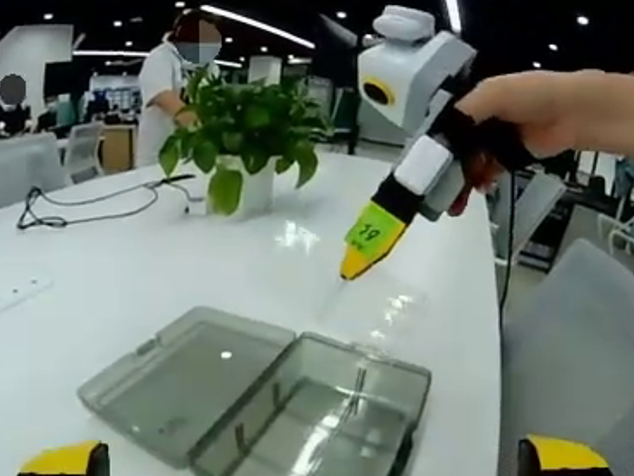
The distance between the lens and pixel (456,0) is 357.3cm.
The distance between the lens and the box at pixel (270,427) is 25.0cm.
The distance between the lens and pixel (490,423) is 26.5cm.
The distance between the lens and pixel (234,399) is 24.3cm.
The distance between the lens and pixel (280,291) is 46.0cm.
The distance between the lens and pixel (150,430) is 20.0cm.
